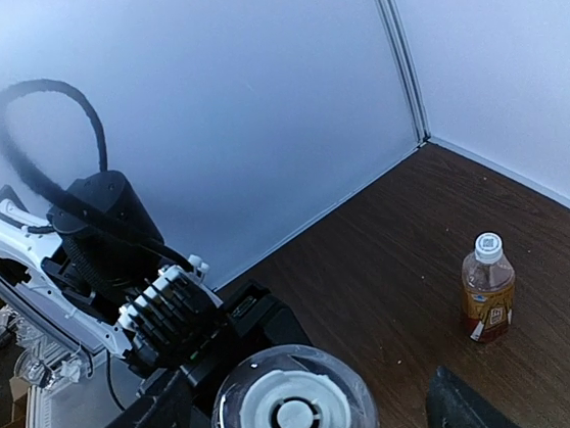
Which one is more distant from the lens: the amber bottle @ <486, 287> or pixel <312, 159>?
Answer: pixel <312, 159>
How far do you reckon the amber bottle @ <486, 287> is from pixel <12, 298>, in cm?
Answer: ~83.8 cm
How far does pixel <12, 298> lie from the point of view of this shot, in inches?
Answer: ~22.2 in
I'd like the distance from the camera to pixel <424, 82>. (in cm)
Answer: ~72.0 cm
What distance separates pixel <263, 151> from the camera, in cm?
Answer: ~68.5 cm
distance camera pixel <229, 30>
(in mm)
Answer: ~554 mm
